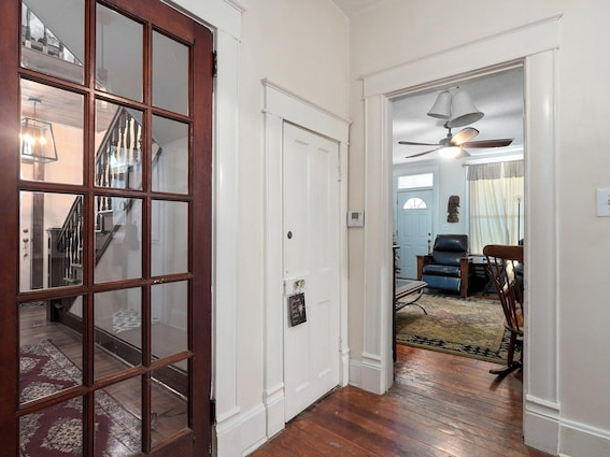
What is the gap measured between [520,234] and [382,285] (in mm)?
5047

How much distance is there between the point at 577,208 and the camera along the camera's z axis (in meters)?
1.81

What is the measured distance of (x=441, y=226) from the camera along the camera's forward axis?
23.3 ft

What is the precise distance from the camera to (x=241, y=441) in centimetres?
172

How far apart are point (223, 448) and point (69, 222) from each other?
129cm

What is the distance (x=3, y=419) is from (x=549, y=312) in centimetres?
248

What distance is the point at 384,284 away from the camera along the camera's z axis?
97.4 inches

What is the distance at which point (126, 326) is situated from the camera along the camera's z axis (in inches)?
53.4

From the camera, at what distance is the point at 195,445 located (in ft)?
5.03

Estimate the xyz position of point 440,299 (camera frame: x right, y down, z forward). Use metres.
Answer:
(2.30, 1.21, 5.60)

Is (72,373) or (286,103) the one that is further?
(286,103)

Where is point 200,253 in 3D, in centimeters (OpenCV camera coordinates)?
(-51, 12, 157)

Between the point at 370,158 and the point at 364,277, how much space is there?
918 millimetres

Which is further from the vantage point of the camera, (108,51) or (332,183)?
(332,183)

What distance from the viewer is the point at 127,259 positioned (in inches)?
53.2

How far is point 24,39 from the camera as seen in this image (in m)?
1.05

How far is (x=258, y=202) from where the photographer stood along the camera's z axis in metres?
1.86

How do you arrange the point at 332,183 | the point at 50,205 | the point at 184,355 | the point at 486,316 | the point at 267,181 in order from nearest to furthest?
1. the point at 50,205
2. the point at 184,355
3. the point at 267,181
4. the point at 332,183
5. the point at 486,316

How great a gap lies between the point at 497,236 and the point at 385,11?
212 inches

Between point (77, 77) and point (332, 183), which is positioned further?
point (332, 183)

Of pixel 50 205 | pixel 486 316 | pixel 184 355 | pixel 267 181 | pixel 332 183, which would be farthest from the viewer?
pixel 486 316

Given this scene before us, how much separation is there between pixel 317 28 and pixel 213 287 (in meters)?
1.93

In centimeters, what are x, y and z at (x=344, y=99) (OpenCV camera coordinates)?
(32, -103, 261)
